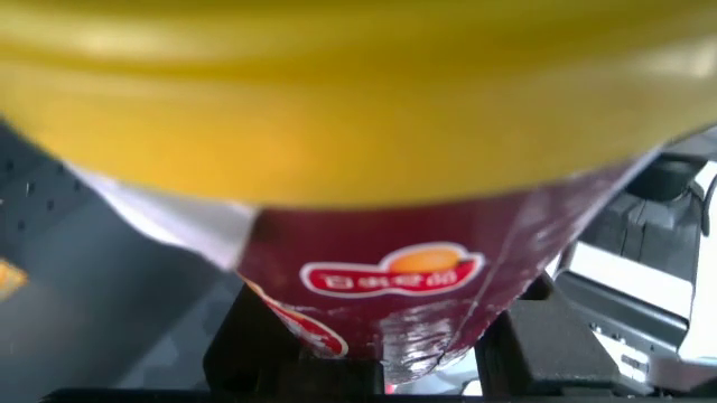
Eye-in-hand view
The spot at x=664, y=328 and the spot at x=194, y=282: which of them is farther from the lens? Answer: the spot at x=664, y=328
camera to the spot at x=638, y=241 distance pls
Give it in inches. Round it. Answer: 19 inches
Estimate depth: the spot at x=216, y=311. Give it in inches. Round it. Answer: 11 inches
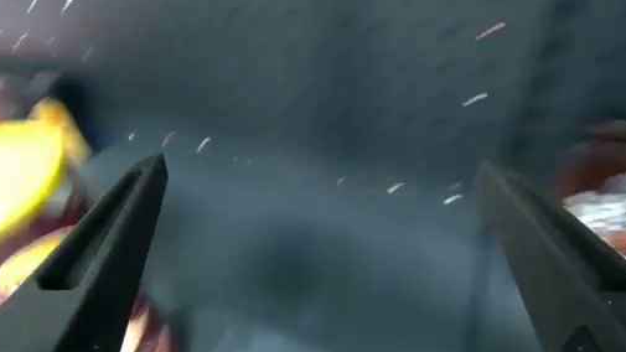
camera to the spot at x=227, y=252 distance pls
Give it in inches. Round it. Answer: 16 inches
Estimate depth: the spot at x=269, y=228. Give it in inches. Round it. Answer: 17 inches
